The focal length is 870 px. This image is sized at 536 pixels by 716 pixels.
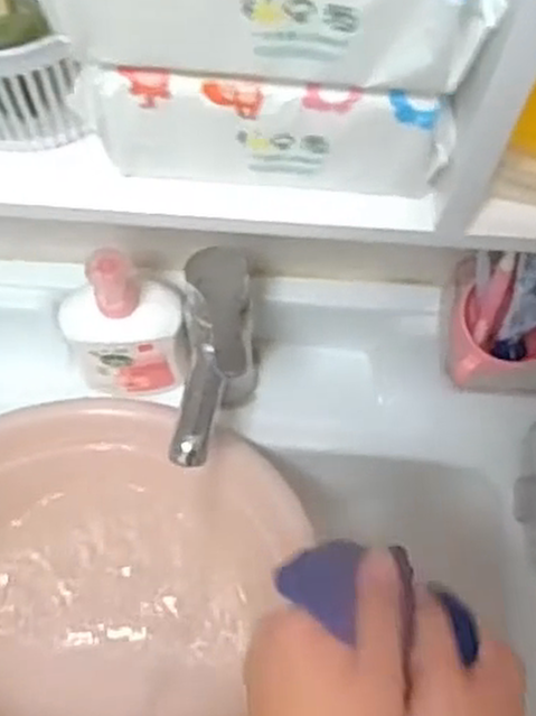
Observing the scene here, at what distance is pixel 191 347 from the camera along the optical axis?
662 mm

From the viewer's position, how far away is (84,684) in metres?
0.74

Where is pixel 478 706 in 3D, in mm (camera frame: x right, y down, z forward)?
(100, 165, 424)

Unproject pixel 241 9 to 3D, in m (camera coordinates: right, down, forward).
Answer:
(-0.010, -0.125, 0.306)

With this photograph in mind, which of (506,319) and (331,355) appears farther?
(331,355)

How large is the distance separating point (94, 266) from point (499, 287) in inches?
11.69

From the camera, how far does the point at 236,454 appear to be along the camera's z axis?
2.437ft

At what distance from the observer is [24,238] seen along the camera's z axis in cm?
71.4

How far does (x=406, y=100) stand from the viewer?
0.36 metres

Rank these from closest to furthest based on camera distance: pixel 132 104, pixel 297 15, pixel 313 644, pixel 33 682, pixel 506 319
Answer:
pixel 297 15 → pixel 132 104 → pixel 313 644 → pixel 506 319 → pixel 33 682

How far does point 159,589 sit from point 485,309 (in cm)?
37.5

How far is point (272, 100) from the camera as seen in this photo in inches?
14.39

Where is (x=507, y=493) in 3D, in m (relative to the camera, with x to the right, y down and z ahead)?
(0.203, 0.114, 0.745)

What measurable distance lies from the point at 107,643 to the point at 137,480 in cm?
13.9

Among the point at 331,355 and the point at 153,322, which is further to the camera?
the point at 331,355

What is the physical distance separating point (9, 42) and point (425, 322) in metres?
0.51

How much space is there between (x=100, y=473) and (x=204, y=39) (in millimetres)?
543

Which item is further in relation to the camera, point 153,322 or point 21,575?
point 21,575

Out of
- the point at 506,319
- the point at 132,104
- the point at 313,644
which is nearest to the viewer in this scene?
the point at 132,104

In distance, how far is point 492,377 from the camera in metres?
0.67

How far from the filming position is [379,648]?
1.334 feet

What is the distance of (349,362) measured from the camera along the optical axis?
0.79 m

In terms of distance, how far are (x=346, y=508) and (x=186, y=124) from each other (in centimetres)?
49.6
